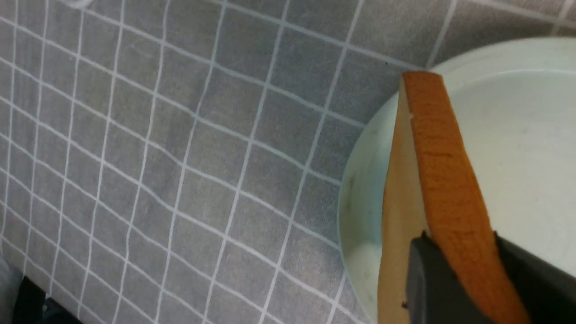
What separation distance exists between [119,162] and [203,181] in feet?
0.31

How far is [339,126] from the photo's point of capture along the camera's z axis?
250 millimetres

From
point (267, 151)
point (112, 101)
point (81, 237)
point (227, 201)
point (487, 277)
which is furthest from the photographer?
point (81, 237)

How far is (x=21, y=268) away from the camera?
0.47 meters

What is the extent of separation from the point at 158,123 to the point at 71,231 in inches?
6.83

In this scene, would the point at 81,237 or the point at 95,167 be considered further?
the point at 81,237

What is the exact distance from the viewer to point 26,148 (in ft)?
1.39

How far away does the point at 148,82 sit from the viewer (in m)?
0.32

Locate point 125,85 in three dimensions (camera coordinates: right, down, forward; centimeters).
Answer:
(-14.1, -6.9, 33.7)

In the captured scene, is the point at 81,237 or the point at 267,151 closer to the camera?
the point at 267,151

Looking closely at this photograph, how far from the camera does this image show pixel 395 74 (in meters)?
0.23

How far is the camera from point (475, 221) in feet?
0.35

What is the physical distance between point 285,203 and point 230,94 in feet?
0.28

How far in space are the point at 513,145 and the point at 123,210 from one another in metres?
0.31

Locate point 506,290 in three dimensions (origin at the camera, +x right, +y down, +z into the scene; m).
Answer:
(0.046, 0.026, 0.089)

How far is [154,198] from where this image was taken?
34.4cm

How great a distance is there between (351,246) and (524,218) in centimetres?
9.4

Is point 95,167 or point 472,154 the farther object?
point 95,167

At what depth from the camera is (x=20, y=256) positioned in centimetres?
47.0

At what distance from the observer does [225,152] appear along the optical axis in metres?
0.30

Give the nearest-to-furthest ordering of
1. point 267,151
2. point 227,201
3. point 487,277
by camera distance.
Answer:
point 487,277
point 267,151
point 227,201

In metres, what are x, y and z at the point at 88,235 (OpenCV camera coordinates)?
(-0.203, 0.064, 0.399)

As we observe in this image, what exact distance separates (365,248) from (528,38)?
5.49 inches
